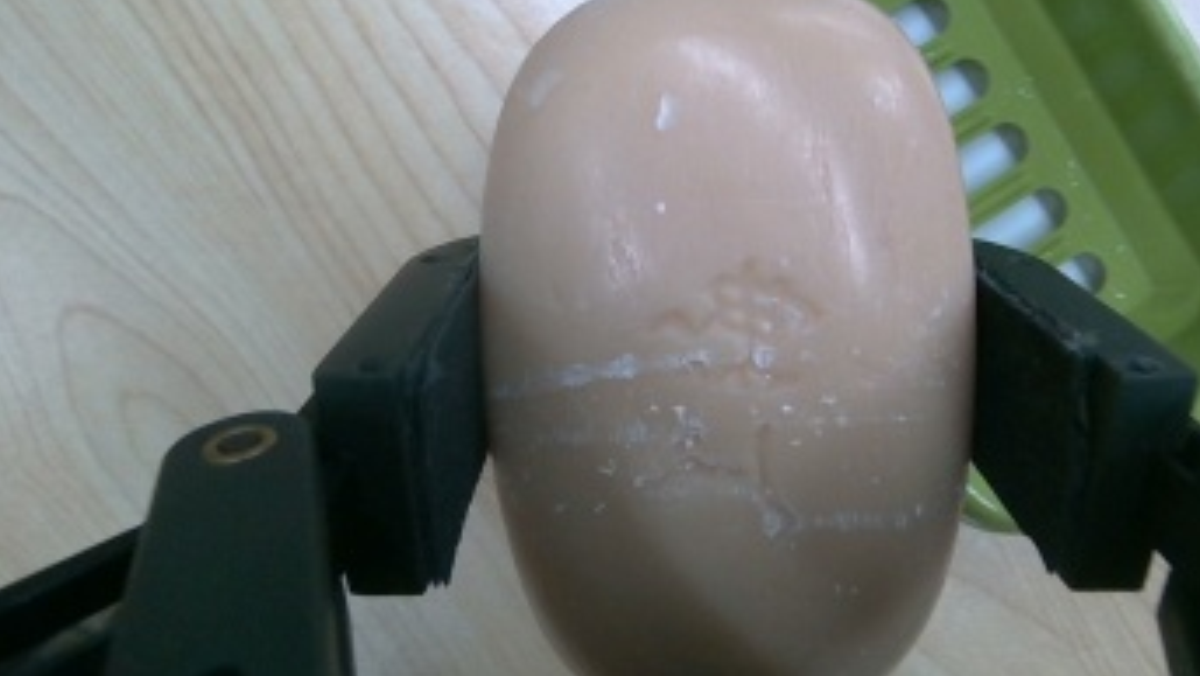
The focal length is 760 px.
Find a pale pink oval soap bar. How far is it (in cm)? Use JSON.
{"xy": [725, 246], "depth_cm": 7.6}
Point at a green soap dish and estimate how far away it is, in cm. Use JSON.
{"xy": [1124, 187], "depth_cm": 17.2}
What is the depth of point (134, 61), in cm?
16.4
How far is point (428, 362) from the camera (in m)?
0.070
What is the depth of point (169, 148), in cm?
16.3
